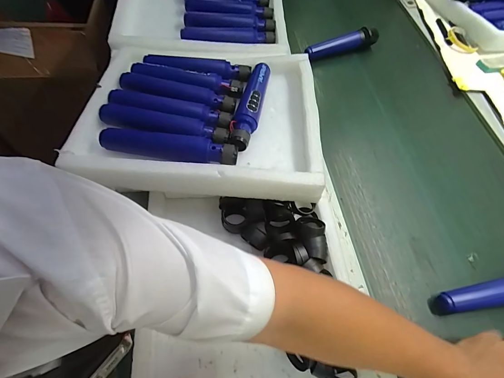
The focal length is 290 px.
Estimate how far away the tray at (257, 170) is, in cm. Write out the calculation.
Edges: (59, 150), (324, 160)
Actual span ~ 43.4 cm
Apparent span = sqrt((324 - 59)**2 + (160 - 150)**2) = 265 px
Depth = focal length * actual span / apparent span = 290 * 43.4 / 265 = 47.5 cm
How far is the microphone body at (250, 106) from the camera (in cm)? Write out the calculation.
Edges: (266, 63), (236, 147)
Actual span ~ 14.7 cm
Apparent span = sqrt((266 - 236)**2 + (147 - 63)**2) = 89 px
Depth = focal length * actual span / apparent span = 290 * 14.7 / 89 = 47.9 cm
